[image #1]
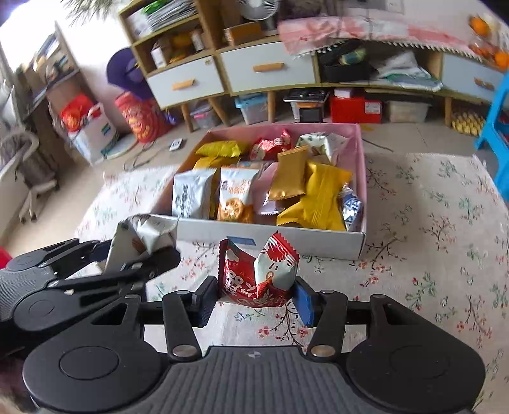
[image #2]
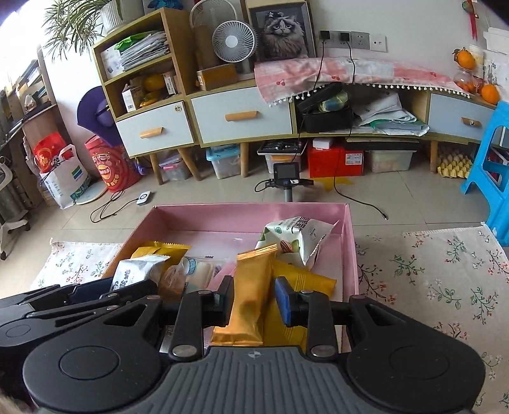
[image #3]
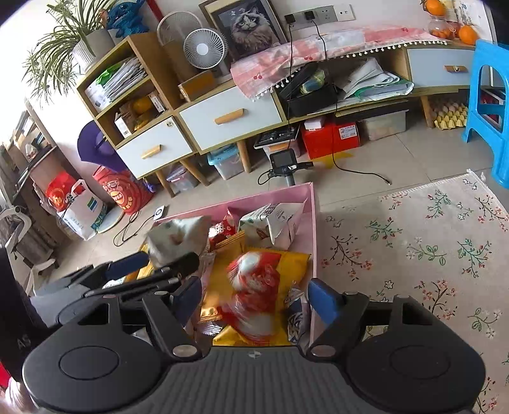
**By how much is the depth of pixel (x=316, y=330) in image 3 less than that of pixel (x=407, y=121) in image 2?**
54.8cm

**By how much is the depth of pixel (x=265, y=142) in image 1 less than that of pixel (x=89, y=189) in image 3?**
110.0cm

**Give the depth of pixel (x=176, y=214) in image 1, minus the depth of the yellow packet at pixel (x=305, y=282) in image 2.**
9.8cm

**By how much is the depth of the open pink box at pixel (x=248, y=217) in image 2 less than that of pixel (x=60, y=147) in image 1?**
121.7cm

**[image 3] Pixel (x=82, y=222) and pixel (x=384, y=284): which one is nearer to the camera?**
Pixel (x=384, y=284)

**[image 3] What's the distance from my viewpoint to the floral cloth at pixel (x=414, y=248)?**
Approx. 19.6cm

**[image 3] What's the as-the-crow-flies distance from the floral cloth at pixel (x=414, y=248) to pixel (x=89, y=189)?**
Approx. 185.6cm

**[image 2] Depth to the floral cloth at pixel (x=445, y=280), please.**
Approx. 18.8cm

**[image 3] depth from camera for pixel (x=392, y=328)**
Approx. 5.8cm

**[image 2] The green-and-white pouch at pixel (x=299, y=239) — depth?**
Approx. 21.2cm

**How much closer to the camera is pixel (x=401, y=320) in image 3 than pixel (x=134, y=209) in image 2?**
94.7cm

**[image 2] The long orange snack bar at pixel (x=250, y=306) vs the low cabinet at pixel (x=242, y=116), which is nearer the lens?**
The long orange snack bar

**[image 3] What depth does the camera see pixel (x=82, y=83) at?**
Approx. 76.1cm

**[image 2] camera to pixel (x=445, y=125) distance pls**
Approx. 64.9cm

